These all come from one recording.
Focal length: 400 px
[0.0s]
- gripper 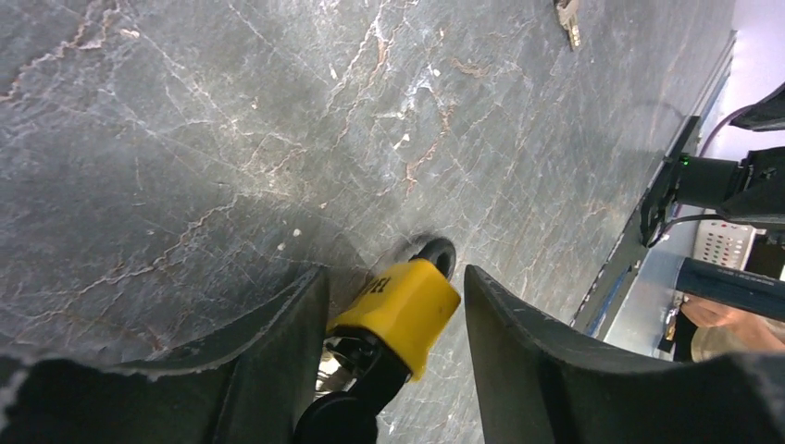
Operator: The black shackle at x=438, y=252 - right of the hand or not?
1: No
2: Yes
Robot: 2
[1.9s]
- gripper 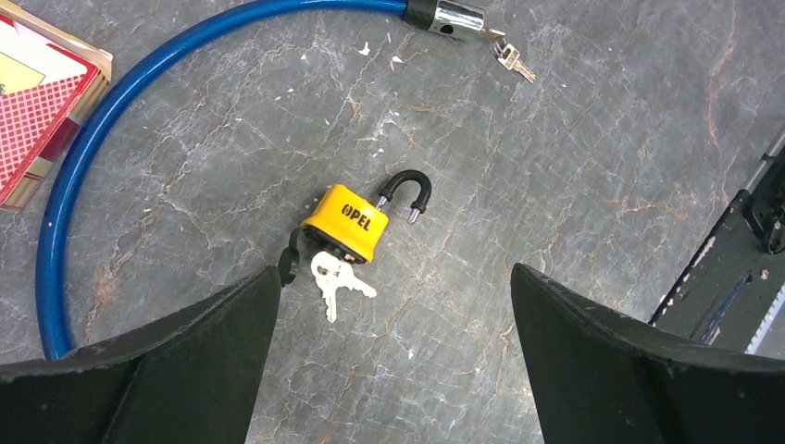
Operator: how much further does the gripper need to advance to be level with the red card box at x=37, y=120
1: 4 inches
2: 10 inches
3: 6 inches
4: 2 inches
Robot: 1
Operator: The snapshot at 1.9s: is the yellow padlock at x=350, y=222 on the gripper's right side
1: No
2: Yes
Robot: 1
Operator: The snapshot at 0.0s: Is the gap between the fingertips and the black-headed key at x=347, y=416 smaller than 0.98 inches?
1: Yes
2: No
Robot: 2
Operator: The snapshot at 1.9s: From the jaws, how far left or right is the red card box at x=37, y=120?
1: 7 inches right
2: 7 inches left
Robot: 2
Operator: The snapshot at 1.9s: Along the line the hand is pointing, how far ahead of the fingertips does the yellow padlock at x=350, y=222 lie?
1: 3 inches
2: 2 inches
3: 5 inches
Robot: 1
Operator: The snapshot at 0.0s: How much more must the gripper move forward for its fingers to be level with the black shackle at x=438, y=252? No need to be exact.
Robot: 1 inch.
